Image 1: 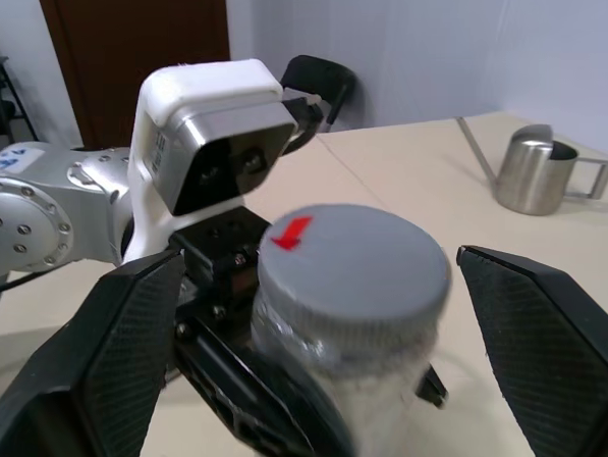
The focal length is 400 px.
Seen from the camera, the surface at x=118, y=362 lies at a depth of 6 centimetres.
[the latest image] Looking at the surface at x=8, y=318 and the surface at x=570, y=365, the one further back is the surface at x=8, y=318.
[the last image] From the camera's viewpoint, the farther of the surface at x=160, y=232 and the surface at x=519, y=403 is the surface at x=160, y=232.
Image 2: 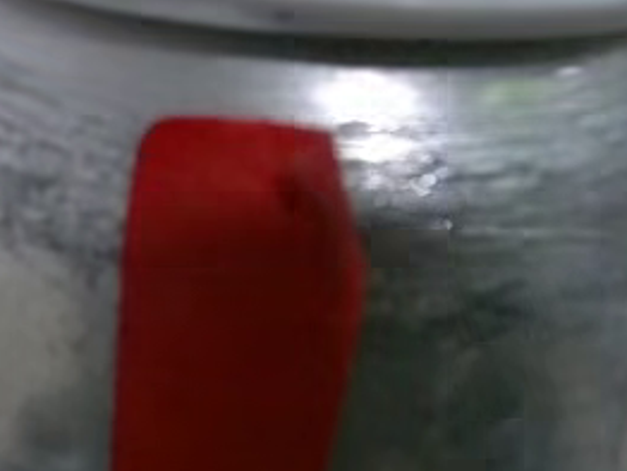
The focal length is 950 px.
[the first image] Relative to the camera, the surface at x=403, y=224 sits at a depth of 11 centimetres.
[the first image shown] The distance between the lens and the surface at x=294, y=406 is 10 centimetres.
